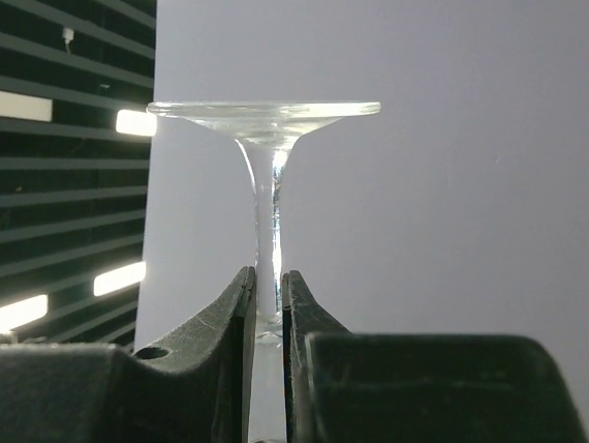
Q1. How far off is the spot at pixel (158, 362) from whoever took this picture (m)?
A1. 0.07m

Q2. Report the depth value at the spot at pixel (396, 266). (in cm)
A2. 49cm

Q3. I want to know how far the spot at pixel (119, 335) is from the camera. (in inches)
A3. 105in

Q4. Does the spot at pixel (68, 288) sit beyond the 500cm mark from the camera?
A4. no

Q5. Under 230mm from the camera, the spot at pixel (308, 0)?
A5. no

